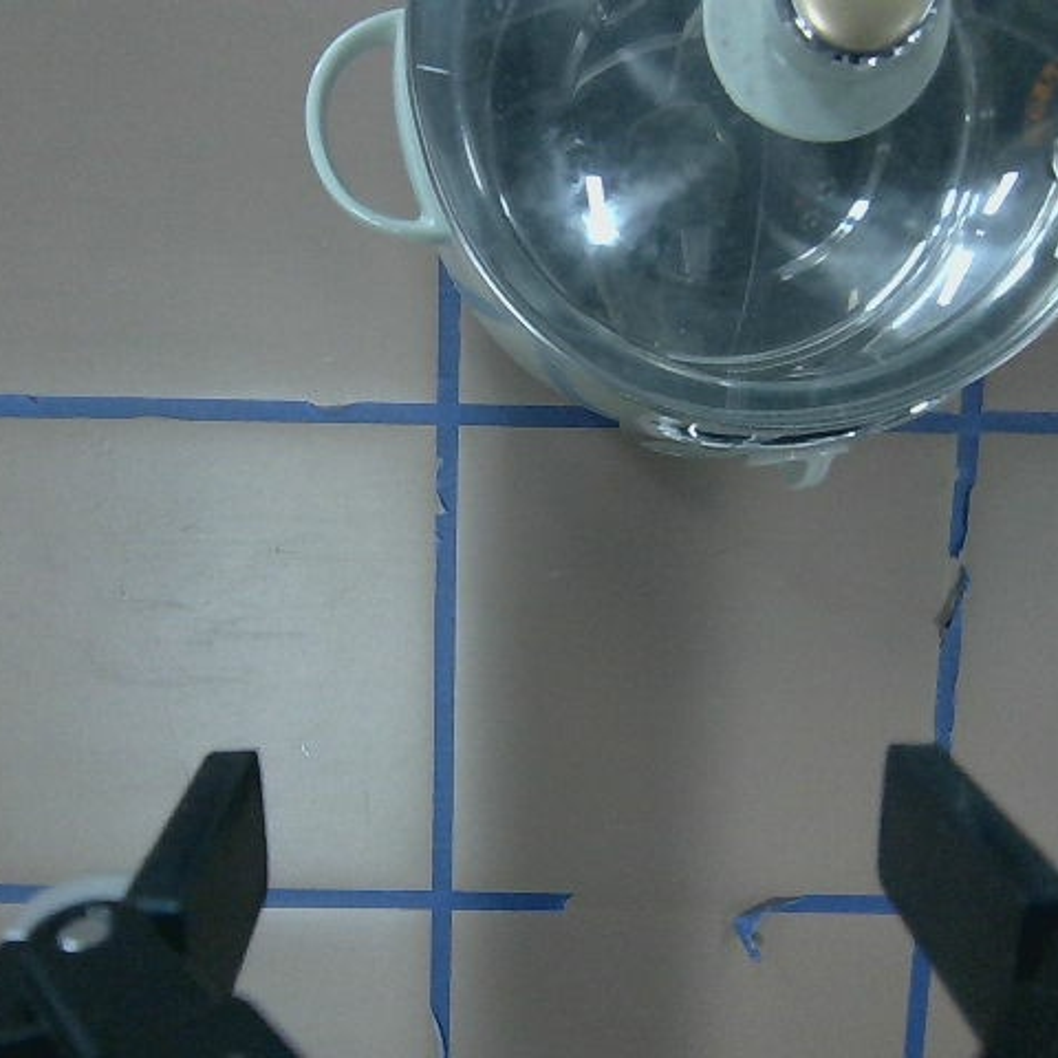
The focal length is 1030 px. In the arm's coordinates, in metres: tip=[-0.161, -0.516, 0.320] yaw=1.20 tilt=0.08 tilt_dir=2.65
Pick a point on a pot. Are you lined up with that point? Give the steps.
Pot: at (765, 245)
Where the gripper would land: (530, 525)
Gap right in the picture ≈ 0.092 m
Gap up in the picture ≈ 0.115 m
Picture right, in the arm's axes = (cos(yaw), sin(yaw)) = (cos(1.20), sin(1.20)) = (0.362, 0.932)
Picture up, in the arm's axes = (-sin(yaw), cos(yaw)) = (-0.932, 0.362)
Move = gap right × picture right + gap up × picture up = 0.092 × (0.362, 0.932) + 0.115 × (-0.932, 0.362) = (-0.074, 0.127) m
Target = tip + move = (-0.161, -0.516) + (-0.074, 0.127) = (-0.235, -0.389) m
Distance to move = √((-0.074)² + 0.127²) = 0.147 m
Lined up (within 0.02 m)? 0.147 ≥ 0.02, so no
